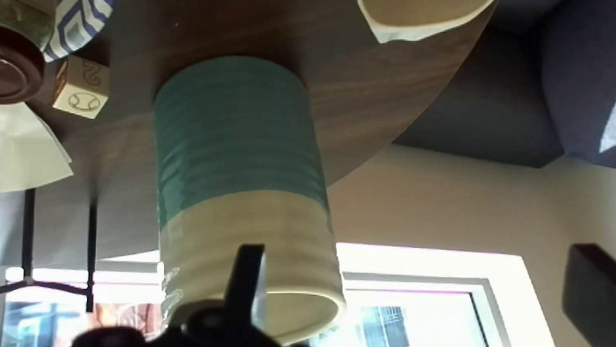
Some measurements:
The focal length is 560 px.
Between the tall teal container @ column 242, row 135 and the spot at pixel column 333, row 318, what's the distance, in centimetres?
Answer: About 14.5 centimetres apart.
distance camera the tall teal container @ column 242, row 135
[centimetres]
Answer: Close to 39.8 centimetres.
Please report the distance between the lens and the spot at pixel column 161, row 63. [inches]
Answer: It's roughly 17.1 inches from the lens.
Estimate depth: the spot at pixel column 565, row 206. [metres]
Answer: The depth is 1.782 metres.
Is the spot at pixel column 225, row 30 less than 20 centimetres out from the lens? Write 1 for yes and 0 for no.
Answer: 0
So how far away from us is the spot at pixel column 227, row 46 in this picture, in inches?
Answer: Around 16.9 inches.
